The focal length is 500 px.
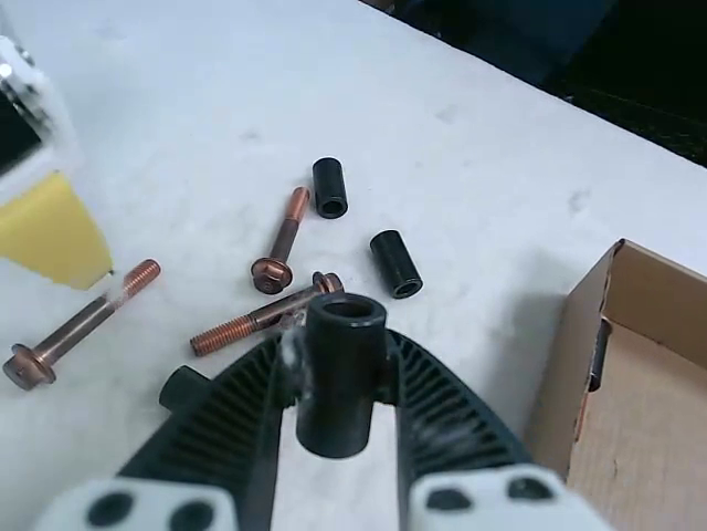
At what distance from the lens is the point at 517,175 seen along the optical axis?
1.182ft

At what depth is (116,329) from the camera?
22.9 cm

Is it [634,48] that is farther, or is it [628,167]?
[634,48]

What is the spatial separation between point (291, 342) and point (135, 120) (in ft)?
0.837

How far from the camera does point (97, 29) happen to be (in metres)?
0.369

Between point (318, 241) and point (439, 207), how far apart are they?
8.7cm

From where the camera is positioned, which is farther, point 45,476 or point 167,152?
point 167,152

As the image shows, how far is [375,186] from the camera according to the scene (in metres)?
0.323

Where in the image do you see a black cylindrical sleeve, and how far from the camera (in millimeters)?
[335,388], 119 millimeters

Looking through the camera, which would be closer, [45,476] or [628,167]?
[45,476]

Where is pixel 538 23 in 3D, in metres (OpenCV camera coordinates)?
(0.199, -0.275, 0.570)

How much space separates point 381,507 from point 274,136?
23.4 cm

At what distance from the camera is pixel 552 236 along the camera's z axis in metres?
0.327

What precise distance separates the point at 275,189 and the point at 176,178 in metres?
0.057

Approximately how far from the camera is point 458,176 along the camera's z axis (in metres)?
0.346

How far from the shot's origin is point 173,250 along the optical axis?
261 millimetres

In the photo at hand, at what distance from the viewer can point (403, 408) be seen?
100 mm

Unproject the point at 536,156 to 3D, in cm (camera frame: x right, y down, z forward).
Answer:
(13.1, -8.3, 37.9)
